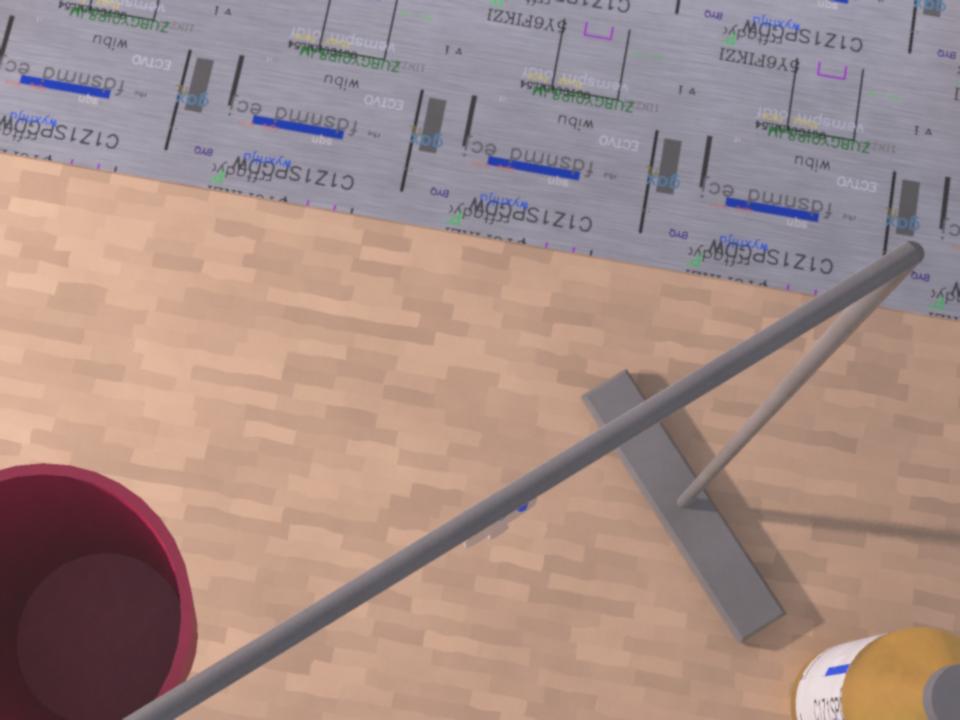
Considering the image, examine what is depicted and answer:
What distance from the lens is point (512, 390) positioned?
2.830 ft

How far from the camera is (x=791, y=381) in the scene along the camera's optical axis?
0.540 metres

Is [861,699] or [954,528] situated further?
[954,528]

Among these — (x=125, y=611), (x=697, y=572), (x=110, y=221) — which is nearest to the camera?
(x=125, y=611)

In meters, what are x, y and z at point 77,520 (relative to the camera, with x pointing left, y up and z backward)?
(0.115, -0.046, -0.435)

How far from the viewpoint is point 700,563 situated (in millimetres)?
828

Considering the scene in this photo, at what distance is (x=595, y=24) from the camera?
1.699 m

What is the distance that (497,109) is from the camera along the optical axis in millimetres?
1674

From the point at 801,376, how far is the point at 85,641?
25.3 centimetres

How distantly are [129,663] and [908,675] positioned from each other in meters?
0.361

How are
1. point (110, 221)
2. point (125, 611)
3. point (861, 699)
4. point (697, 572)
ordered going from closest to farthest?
1. point (125, 611)
2. point (861, 699)
3. point (697, 572)
4. point (110, 221)

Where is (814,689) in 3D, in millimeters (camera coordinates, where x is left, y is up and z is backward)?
(-168, -166, -768)

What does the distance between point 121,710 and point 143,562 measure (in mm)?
44

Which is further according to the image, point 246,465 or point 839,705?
point 246,465

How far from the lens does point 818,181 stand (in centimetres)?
165.6

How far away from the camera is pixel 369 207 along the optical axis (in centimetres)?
164.6

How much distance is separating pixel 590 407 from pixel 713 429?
0.234ft

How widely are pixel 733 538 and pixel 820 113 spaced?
95.0 cm

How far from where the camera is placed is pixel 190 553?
0.840 meters

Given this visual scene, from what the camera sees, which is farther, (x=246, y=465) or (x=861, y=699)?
(x=246, y=465)

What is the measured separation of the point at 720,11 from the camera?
170.4 centimetres

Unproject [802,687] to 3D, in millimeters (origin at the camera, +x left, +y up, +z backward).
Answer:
(-169, -171, -798)

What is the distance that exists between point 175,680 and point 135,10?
1429mm
